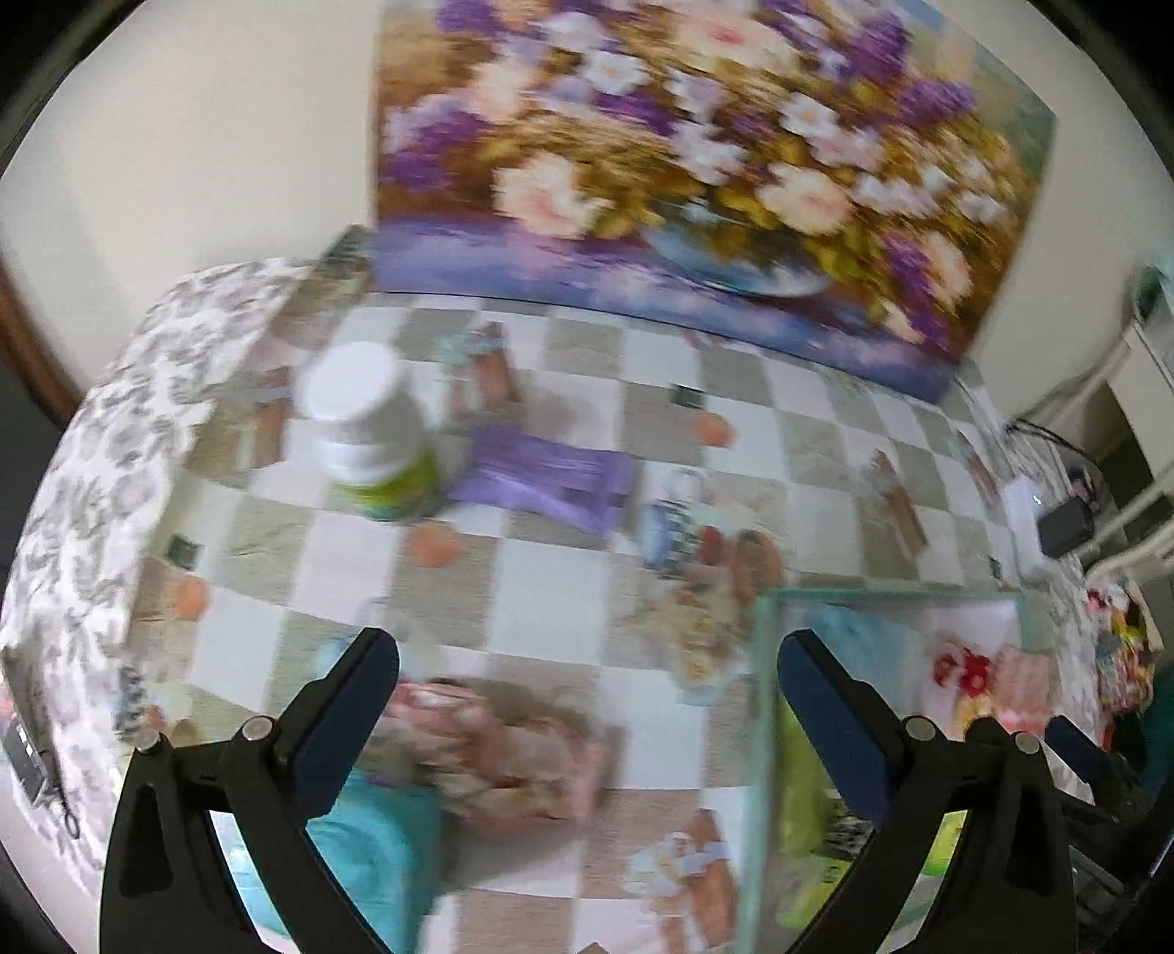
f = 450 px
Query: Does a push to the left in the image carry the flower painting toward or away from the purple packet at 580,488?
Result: toward
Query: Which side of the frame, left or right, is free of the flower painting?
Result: left
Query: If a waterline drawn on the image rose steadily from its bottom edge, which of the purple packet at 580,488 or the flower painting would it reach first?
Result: the purple packet
